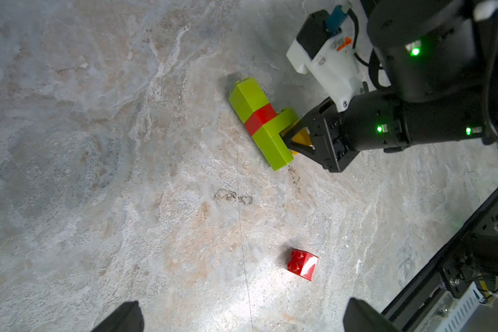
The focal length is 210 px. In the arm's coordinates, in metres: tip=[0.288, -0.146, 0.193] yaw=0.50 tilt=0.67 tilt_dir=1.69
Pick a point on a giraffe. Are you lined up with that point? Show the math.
Giraffe: at (262, 122)
Going straight down, the gripper lands at: (200, 253)
Offset right in the picture ≈ 0.075 m
Offset up in the picture ≈ 0.160 m
Picture right, in the arm's axes = (cos(yaw), sin(yaw)) = (cos(0.50), sin(0.50)) = (0.878, 0.479)
Picture up, in the arm's axes = (-sin(yaw), cos(yaw)) = (-0.479, 0.878)
Move = offset right × picture right + offset up × picture up = 0.075 × (0.878, 0.479) + 0.160 × (-0.479, 0.878) = (-0.011, 0.176) m
New position = tip + move = (0.288, -0.146) + (-0.011, 0.176) = (0.277, 0.030) m
Length of the move = √((-0.011)² + 0.176²) = 0.176 m
Lined up (within 0.02 m)? 0.176 ≥ 0.02, so no
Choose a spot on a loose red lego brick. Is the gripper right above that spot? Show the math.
Loose red lego brick: at (301, 263)
Going straight down, the gripper lands at: (200, 253)
Offset right in the picture ≈ 0.132 m
Offset up in the picture ≈ -0.015 m
Picture right, in the arm's axes = (cos(yaw), sin(yaw)) = (cos(0.50), sin(0.50)) = (0.878, 0.479)
Picture up, in the arm's axes = (-sin(yaw), cos(yaw)) = (-0.479, 0.878)
Move = offset right × picture right + offset up × picture up = 0.132 × (0.878, 0.479) + (-0.015) × (-0.479, 0.878) = (0.123, 0.050) m
New position = tip + move = (0.288, -0.146) + (0.123, 0.050) = (0.411, -0.096) m
Length of the move = √(0.123² + 0.050²) = 0.133 m
Lined up (within 0.02 m)? 0.133 ≥ 0.02, so no
